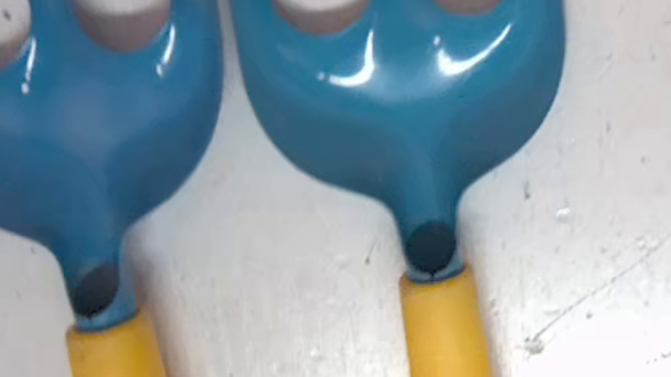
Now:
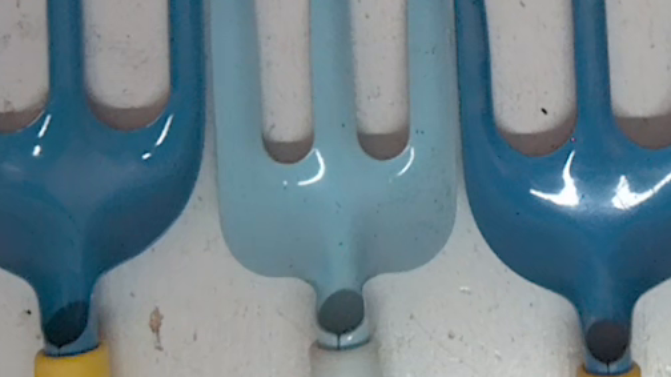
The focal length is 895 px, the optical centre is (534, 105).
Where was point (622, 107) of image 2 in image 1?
[98, 2]
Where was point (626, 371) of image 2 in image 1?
[119, 323]
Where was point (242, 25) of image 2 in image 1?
out of view
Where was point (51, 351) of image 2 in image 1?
out of view
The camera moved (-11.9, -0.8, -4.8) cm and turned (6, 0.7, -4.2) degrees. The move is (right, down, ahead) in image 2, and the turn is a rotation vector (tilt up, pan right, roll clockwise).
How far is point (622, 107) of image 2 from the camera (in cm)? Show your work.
Same point in image 1: (98, 2)
Lens distortion: small
Corrected for the turn = (98, 2) rotated by (-6, -0.7, 4.2) degrees = (93, 64)
Shift in x = 93 − 622 = -529 px
Pixels from centre = 93 − 534 = -441 px
Depth = (focal length × move right − pixels from centre × move ahead) / shift = (895 × (-11.9) − (-441) × (-4.8)) / (-529) = (-10650.5 − 2116.8) / (-529) = -12767.3 / (-529) = 24.1 cm
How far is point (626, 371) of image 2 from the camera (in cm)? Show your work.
Same point in image 1: (119, 323)
Lens distortion: small, but non-square pixels can throw off triangulation
Estimated depth ≈ 23.4 cm
